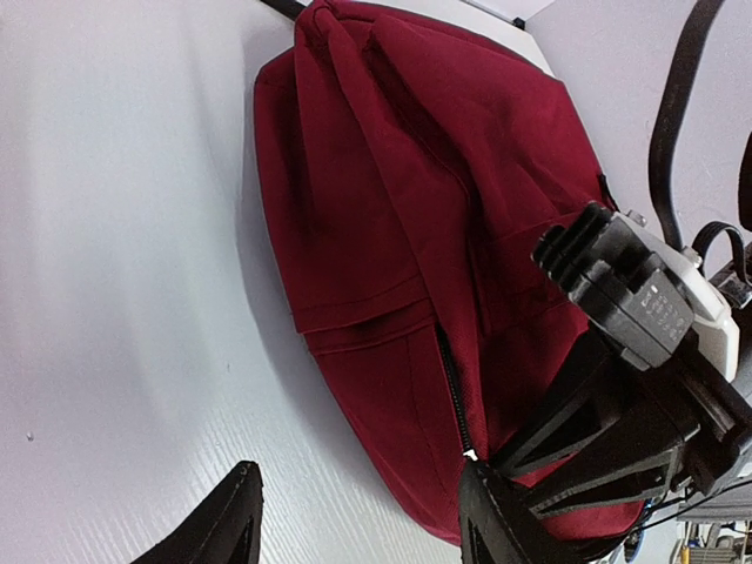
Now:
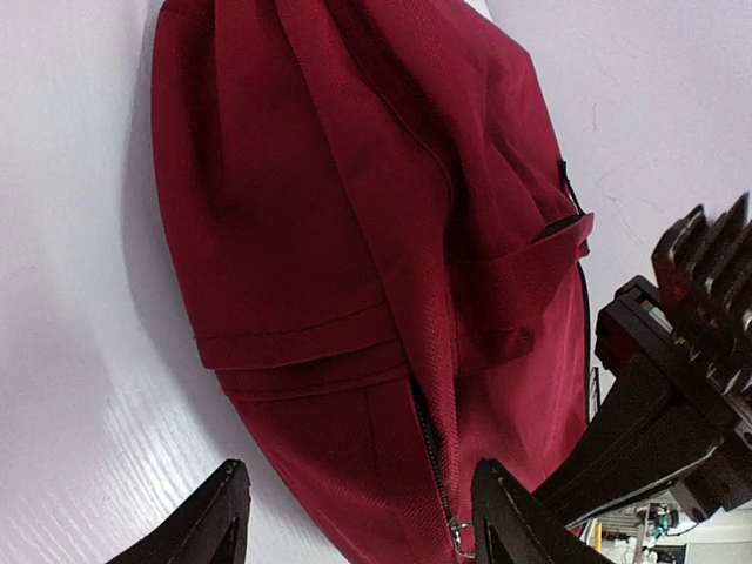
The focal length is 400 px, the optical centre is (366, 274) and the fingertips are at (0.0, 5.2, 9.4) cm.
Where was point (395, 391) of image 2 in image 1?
[426, 334]
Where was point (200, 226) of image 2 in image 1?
[300, 239]
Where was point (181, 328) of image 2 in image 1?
[282, 320]
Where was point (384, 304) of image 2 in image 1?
[419, 275]
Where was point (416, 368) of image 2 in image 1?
[440, 316]
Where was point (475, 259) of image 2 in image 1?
[490, 241]
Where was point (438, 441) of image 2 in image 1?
[458, 370]
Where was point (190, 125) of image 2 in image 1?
[289, 169]
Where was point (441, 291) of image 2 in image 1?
[461, 263]
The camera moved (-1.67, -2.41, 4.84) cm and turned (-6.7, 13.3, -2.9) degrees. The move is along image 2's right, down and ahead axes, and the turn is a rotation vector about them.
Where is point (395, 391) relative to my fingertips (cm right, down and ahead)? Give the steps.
Same point in image 1: (426, 334)
Lens distortion: small
Without the rotation = (426, 334) rotated by (6.7, -13.3, 2.9) degrees = (331, 287)
Disparity in y = 287 - 391 = -104 px
Pixels from centre = 287 - 274 = 13 px
Depth = (focal length × move down - pixels from centre × move ahead) / disparity = (400 × (-2.41) - 13 × 4.84) / (-104) = (-964 - 62.92) / (-104) = -1026.92 / (-104) = 9.9 cm
Right of the camera = (x - centre x) × depth / focal length = (395 - 366) × 9.9 / 400 = 0.7 cm
Down from the camera = (y - centre y) × depth / focal length = (391 - 274) × 9.9 / 400 = 2.9 cm
Offset = (right, down, depth) - fingertips = (0.7, 2.9, 9.9) - (0.0, 5.2, 9.4) = (0.7, -2.3, 0.5) cm
Between the fingers? maybe
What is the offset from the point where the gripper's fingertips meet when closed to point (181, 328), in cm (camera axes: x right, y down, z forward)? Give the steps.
Same point in image 1: (282, 320)
Lens distortion: significant, but it mostly cancels in the depth
Without the rotation = (282, 320) rotated by (6.7, -13.3, 2.9) degrees = (178, 268)
Disparity in y = 268 - 328 = -60 px
Pixels from centre = 268 - 274 = -6 px
Depth = (focal length × move down - pixels from centre × move ahead) / disparity = (400 × (-2.41) - (-6) × 4.84) / (-60) = (-964 - (-29.04)) / (-60) = -934.96 / (-60) = 15.6 cm
Right of the camera ≈ -7.8 cm
Down from the camera ≈ 2.3 cm
Offset = (right, down, depth) - fingertips = (-7.8, 2.3, 15.6) - (0.0, 5.2, 9.4) = (-7.8, -2.9, 6.2) cm
Between the fingers? no
